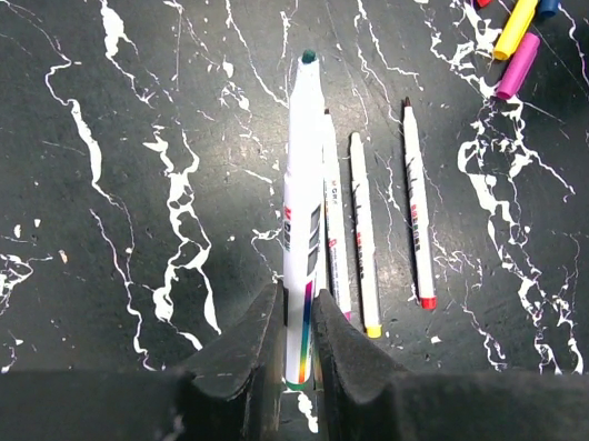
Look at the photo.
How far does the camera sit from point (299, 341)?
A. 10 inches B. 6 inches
B
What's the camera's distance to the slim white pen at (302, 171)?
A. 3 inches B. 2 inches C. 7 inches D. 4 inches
D
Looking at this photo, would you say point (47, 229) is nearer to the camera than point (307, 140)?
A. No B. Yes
A
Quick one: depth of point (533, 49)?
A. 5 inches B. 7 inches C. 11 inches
C
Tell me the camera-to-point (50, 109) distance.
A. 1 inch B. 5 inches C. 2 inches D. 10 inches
D
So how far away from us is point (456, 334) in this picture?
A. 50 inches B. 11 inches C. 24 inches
B
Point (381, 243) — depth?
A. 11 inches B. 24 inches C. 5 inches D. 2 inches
A
